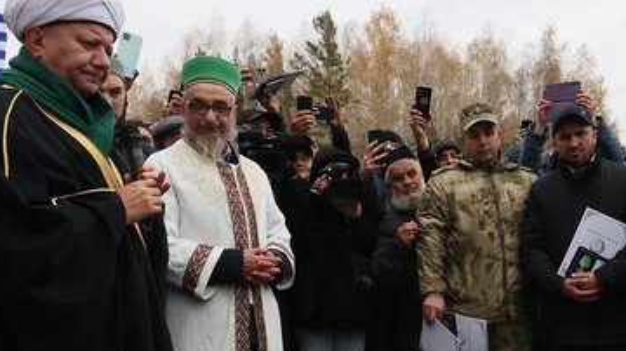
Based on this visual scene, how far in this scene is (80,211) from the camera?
204 centimetres

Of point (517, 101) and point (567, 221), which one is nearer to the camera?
point (567, 221)

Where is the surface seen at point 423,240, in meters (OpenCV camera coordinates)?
(0.65, 0.38, 4.11)

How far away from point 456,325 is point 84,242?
8.22 ft

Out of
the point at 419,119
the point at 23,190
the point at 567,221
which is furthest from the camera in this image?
the point at 419,119

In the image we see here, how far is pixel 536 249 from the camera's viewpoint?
382 centimetres

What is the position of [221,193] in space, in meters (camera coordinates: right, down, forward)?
(-0.39, 0.09, 3.21)

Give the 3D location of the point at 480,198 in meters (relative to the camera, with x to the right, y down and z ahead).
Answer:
(0.98, 0.14, 4.08)

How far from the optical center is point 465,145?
13.9ft

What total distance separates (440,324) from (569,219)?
3.06 ft

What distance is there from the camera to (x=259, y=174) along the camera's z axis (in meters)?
3.47

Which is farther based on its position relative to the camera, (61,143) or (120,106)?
(120,106)

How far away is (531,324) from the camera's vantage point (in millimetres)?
4002

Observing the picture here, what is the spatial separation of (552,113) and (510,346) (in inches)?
53.3

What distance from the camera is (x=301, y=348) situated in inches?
165

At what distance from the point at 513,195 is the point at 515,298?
60 centimetres

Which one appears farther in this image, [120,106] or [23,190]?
[120,106]

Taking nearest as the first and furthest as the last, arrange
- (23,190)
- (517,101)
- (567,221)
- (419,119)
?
(23,190), (567,221), (419,119), (517,101)

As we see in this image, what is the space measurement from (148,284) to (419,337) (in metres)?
2.45

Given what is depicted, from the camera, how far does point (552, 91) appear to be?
408 centimetres

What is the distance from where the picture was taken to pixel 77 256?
1.97m

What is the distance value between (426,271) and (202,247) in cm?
158

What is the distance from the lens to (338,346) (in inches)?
165
